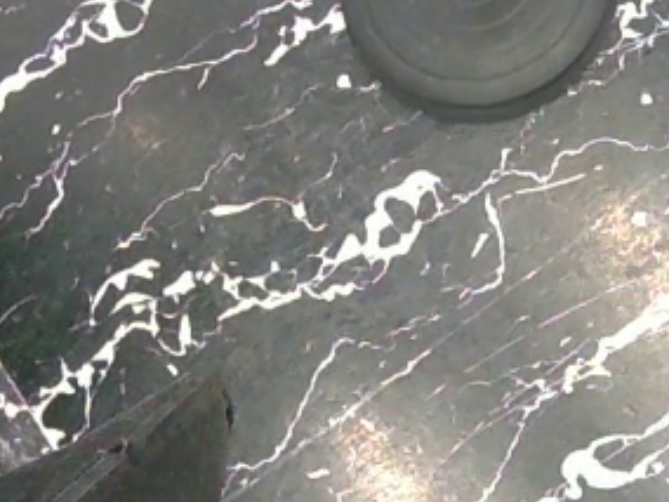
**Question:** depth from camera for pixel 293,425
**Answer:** Somewhere near 387 mm.

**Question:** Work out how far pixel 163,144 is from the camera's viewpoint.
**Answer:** Maybe 417 mm.

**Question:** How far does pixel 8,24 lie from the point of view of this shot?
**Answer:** Depth: 445 mm.

